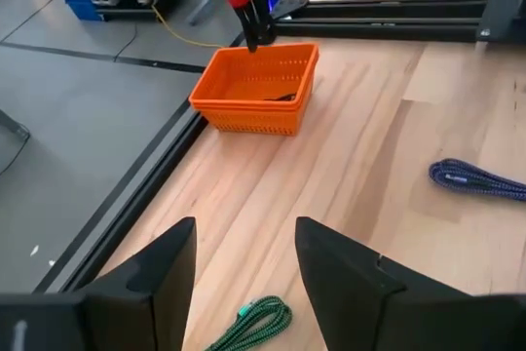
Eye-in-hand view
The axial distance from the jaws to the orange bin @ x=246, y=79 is 0.421 meters.
